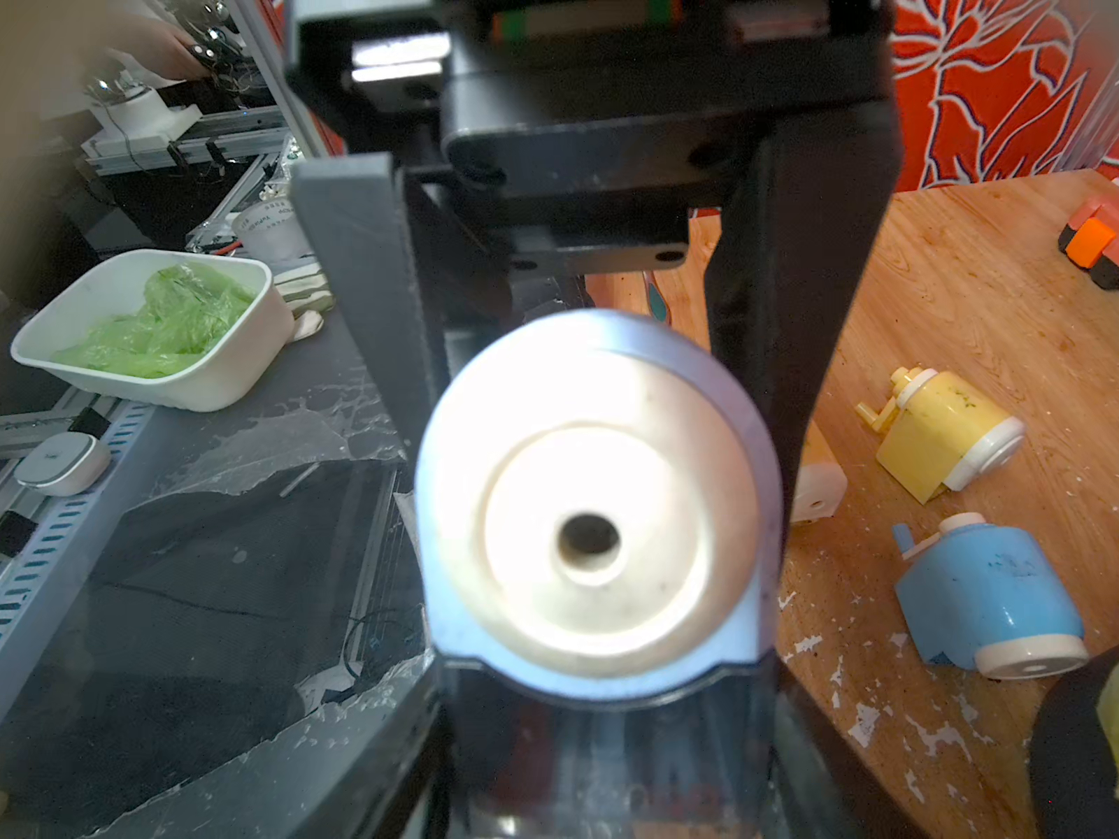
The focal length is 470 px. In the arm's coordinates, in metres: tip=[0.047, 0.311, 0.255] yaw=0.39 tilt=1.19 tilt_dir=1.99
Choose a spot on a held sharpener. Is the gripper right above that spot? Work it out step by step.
Held sharpener: pixel (592, 501)
Spot straight below the gripper: (609, 677)
Error right in the image ~ 0.001 m
Error up in the image ~ 0.006 m
Image right, in the arm's axes = (cos(yaw), sin(yaw)) = (cos(0.39), sin(0.39)) = (0.925, 0.380)
Image up, in the arm's axes = (-sin(yaw), cos(yaw)) = (-0.380, 0.925)
Move = error right * image right + error up * image up = 0.001 * (0.925, 0.380) + 0.006 * (-0.380, 0.925) = (-0.001, 0.006) m
Goal = tip + move = (0.047, 0.311) + (-0.001, 0.006) = (0.046, 0.317) m
Distance to move = sqrt((-0.001)**2 + 0.006**2) = 0.006 m
Lined up (within 0.02 m)? 0.006 < 0.02, so yes
